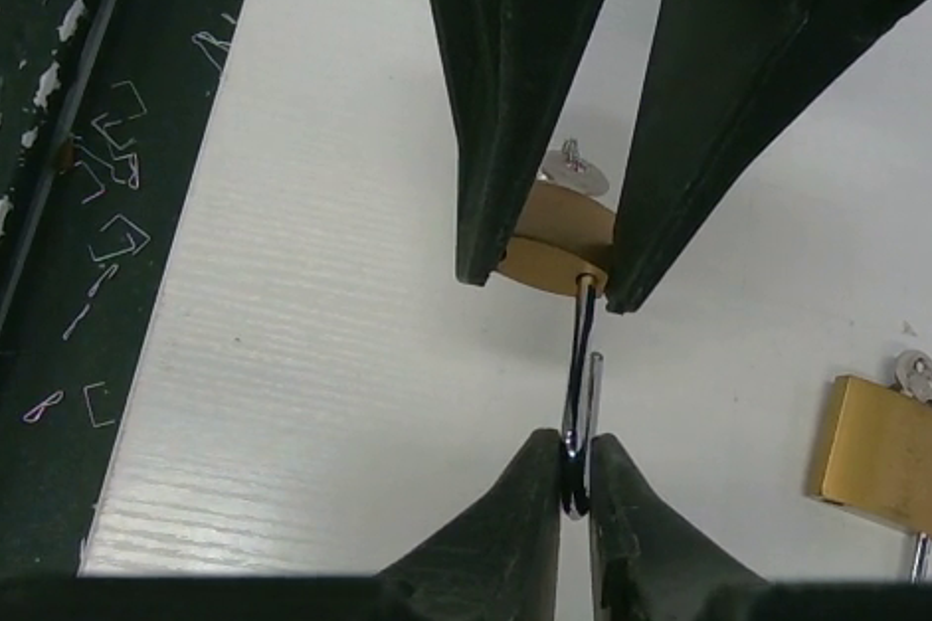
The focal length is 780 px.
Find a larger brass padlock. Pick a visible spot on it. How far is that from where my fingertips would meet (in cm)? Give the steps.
Where the fingertips would meet: pixel (573, 454), depth ≈ 14.9 cm
Larger brass padlock: pixel (889, 461), depth ≈ 27.0 cm
Ahead = object depth - fingertip depth = 27.0 - 14.9 = 12.1 cm
Right of the fingertips ≈ 11.0 cm
Down from the fingertips ≈ 1.8 cm
Straight-line distance = sqrt(ahead^2 + right^2 + down^2) = sqrt(12.1^2 + 11.0^2 + 1.8^2) = 16.5 cm
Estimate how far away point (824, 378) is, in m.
0.290
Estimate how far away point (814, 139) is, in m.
0.314
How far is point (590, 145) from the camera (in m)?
0.282
